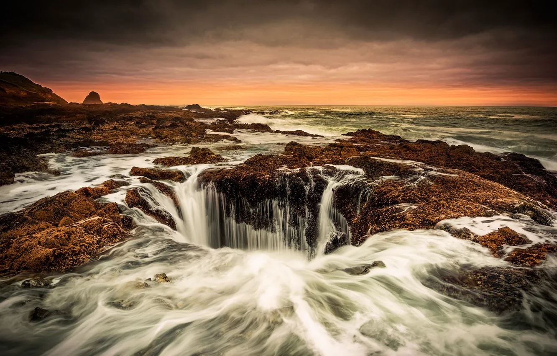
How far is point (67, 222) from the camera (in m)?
5.02
